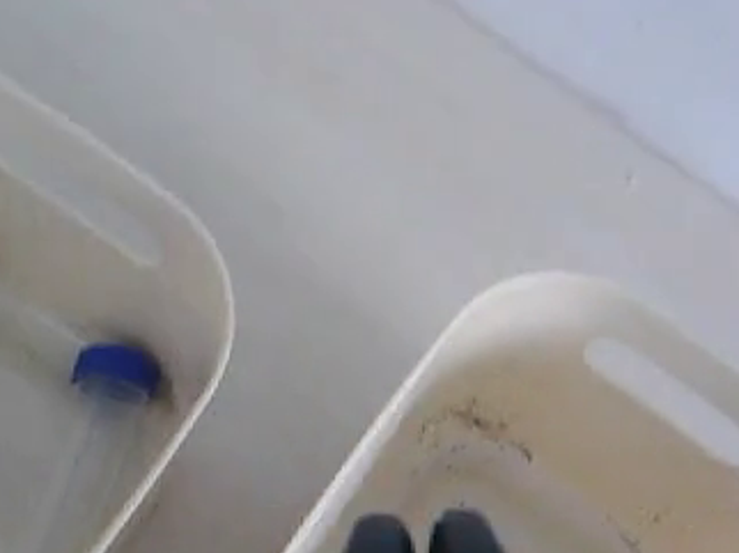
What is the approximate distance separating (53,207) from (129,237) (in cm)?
3.6

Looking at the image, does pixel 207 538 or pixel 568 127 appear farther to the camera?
pixel 568 127

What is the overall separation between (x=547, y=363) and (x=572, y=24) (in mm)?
207

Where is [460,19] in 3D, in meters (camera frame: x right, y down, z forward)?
(0.050, -0.140, 0.618)

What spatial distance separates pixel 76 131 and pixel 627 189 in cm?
31.7

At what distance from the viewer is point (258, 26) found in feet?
1.924

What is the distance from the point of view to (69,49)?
557 millimetres

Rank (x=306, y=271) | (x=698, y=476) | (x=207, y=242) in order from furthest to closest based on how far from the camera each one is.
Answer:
(x=306, y=271), (x=698, y=476), (x=207, y=242)

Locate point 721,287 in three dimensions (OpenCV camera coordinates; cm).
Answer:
(18.5, 0.6, 58.5)

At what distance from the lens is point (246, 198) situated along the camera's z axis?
0.546 metres

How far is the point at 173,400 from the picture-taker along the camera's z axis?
49.0 cm

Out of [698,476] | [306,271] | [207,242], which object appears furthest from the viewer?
[306,271]

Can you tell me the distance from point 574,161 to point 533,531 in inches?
7.88

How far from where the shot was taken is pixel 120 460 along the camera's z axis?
48.4 cm

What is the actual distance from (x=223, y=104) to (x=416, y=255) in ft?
0.396

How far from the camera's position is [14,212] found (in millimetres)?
450

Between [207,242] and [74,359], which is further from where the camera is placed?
[74,359]

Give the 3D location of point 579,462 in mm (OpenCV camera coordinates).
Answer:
(95, 84, 505)

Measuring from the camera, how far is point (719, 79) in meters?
0.549

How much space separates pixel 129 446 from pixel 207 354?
10.3 centimetres

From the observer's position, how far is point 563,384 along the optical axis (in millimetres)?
466

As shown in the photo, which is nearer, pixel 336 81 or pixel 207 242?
pixel 207 242

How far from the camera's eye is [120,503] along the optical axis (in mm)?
476
